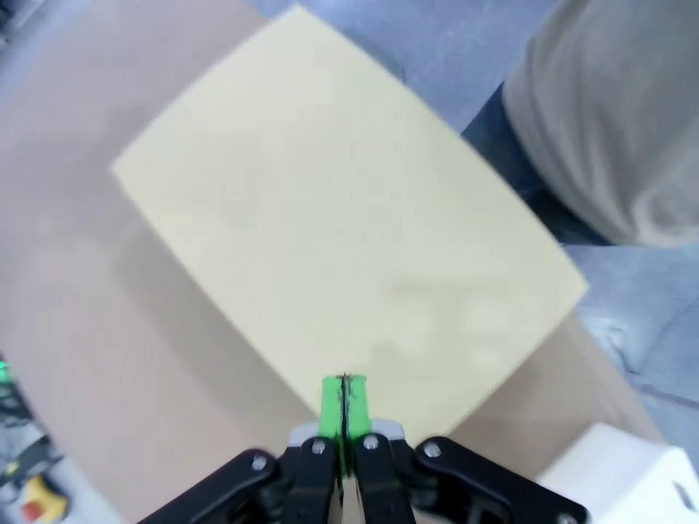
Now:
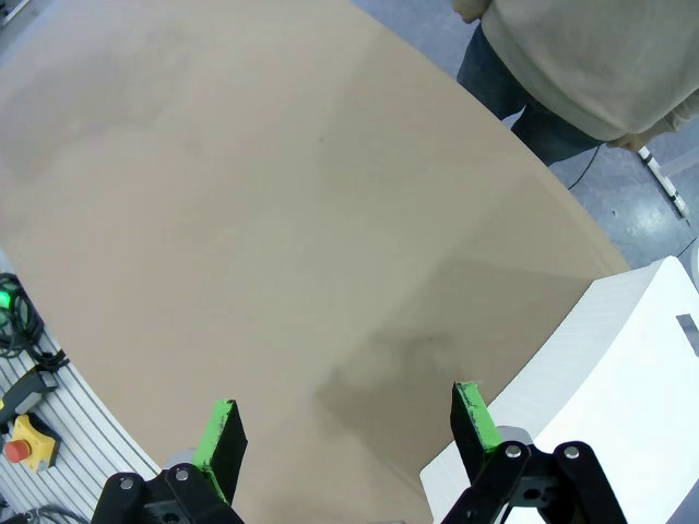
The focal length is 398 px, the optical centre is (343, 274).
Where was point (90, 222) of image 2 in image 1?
[72, 325]
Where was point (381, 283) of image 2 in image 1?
hidden
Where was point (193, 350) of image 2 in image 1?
[176, 466]
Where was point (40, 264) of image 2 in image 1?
[34, 354]
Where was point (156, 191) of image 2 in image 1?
[129, 308]
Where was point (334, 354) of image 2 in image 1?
hidden
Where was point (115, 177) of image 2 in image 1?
[90, 283]
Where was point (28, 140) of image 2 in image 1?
[12, 216]
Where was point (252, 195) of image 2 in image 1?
[219, 332]
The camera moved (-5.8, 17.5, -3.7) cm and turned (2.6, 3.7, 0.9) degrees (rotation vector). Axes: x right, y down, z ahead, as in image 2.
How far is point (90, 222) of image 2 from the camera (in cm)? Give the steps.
Match in image 1: (72, 325)
Lens distortion: too large to triangulate
Depth by eye: about 48.6 cm
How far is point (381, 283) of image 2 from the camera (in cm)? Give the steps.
Match in image 1: hidden, so can't triangulate
Depth by eye: about 41.2 cm
